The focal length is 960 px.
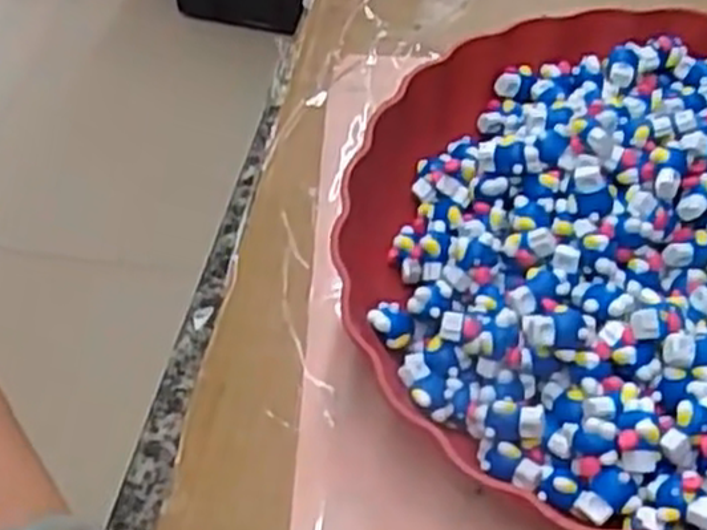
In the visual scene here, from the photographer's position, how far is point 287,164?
0.439 meters

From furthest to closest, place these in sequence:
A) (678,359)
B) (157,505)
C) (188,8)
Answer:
(188,8)
(157,505)
(678,359)

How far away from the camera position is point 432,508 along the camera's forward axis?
1.048 ft

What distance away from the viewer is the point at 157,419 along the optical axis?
13.97 inches

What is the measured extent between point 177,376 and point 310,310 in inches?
2.26

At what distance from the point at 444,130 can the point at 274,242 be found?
3.36 inches

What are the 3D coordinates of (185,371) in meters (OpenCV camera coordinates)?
(-0.064, 0.041, 0.369)

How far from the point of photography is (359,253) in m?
0.346

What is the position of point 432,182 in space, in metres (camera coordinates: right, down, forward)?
(0.032, -0.033, 0.390)

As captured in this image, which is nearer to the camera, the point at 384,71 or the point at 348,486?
the point at 348,486

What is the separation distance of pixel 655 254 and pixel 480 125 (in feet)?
0.339

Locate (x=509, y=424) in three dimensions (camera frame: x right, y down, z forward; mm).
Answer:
(50, 51, 303)

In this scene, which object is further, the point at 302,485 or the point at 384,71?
the point at 384,71

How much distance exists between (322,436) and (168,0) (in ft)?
6.346

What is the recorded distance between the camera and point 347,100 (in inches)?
18.26

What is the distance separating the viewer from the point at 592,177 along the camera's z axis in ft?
1.126

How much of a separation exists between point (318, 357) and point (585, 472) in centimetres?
11.1

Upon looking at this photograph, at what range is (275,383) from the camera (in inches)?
13.83

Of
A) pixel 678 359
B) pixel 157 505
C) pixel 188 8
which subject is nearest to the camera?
pixel 678 359

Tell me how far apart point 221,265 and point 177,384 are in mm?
60

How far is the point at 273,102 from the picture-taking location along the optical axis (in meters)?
0.478

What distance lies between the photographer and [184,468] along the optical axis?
0.338 m
